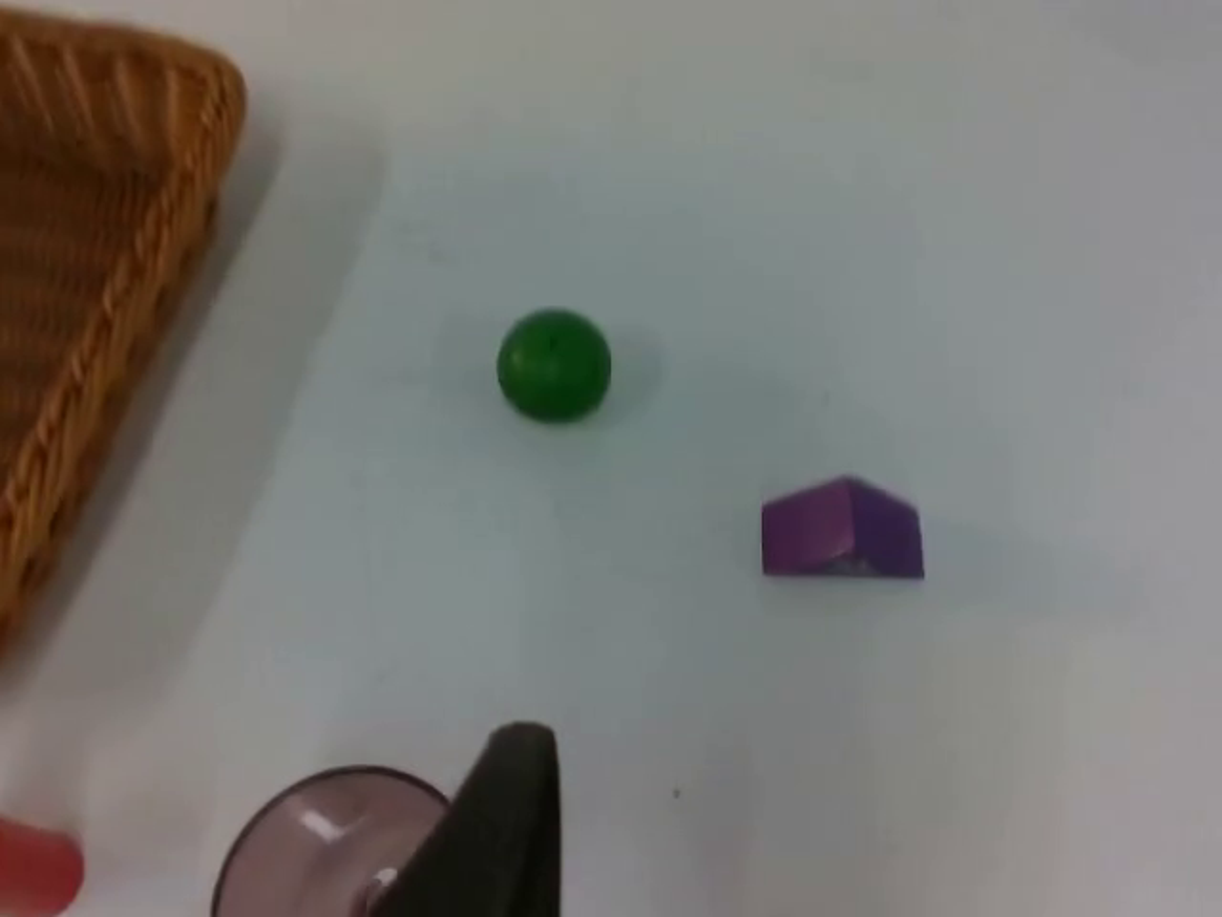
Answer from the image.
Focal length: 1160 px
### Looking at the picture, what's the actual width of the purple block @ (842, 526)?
3.4 centimetres

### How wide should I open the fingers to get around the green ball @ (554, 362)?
4.3 centimetres

